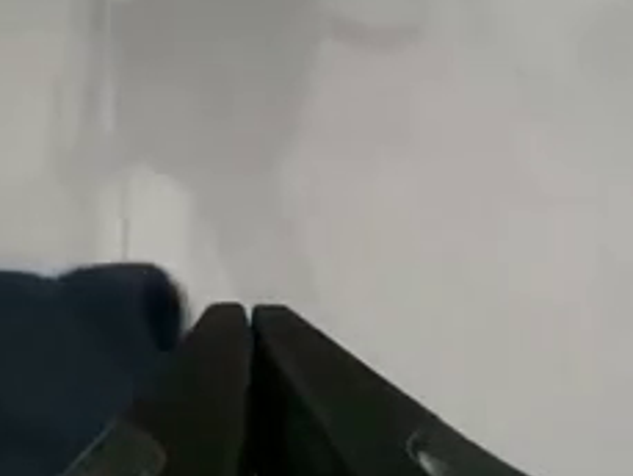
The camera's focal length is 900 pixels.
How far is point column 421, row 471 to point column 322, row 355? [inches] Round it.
1 in

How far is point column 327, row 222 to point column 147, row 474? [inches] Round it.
6 in

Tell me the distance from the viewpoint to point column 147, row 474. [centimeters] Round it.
6 cm

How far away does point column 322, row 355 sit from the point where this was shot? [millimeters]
91 mm

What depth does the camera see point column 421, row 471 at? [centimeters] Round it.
7 cm

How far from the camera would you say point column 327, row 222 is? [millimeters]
211 mm

